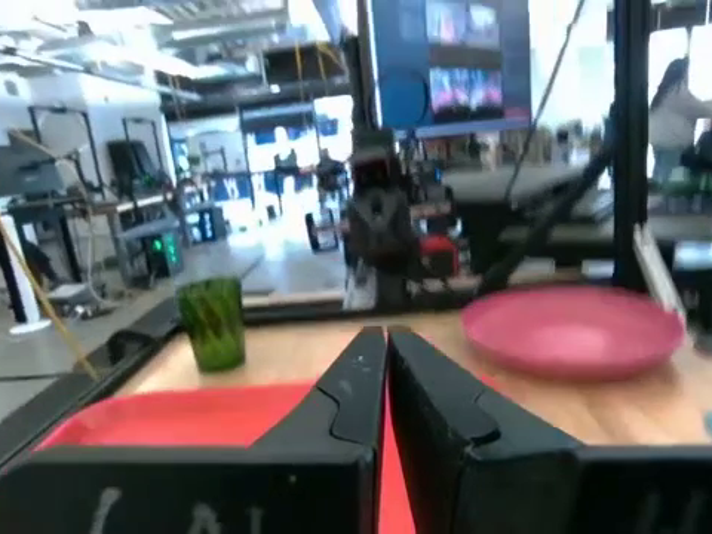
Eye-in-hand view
(1) the spot at pixel (x=288, y=100) further than 4 m from cam
Solution: yes
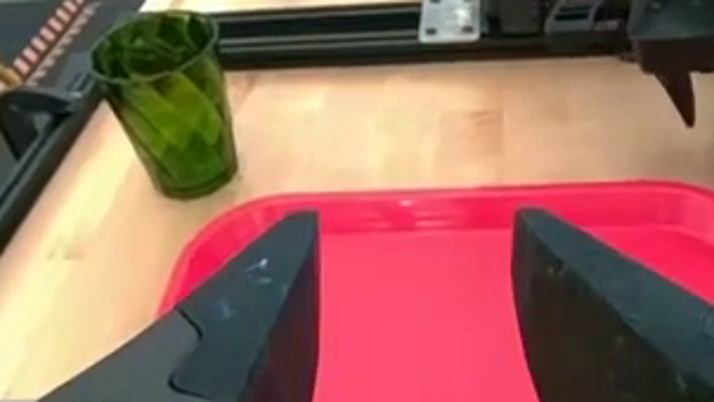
(2) the spot at pixel (x=634, y=185) further than 0.98 m from cam
Solution: no
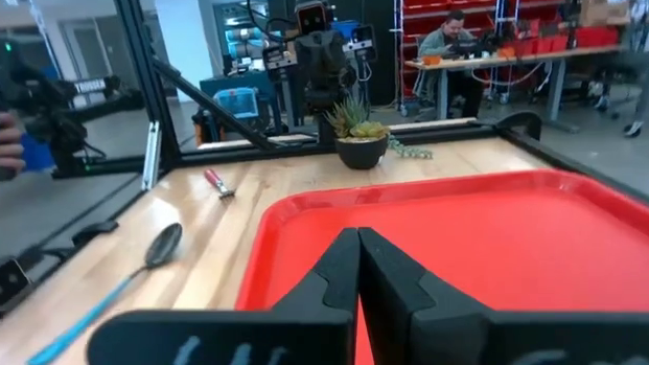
(3) the spot at pixel (x=196, y=217) further than 0.3 m from cam
Solution: yes
